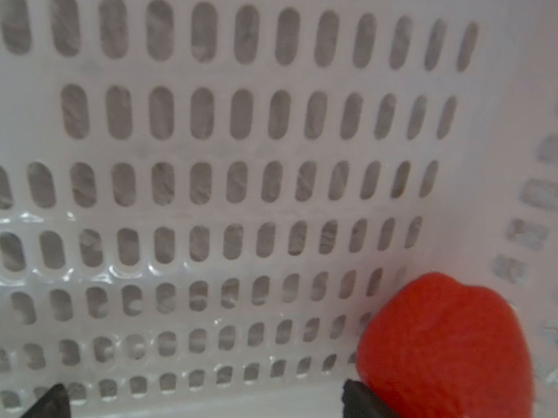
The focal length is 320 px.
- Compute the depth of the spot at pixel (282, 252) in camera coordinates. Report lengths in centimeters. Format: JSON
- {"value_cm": 10.2}
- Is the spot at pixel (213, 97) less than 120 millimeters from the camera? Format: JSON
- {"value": true}
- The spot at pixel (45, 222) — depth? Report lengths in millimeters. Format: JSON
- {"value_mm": 72}
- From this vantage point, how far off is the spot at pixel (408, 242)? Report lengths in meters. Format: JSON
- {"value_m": 0.118}
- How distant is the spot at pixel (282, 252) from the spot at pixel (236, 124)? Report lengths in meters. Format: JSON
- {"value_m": 0.040}
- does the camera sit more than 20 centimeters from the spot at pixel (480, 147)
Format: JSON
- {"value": false}
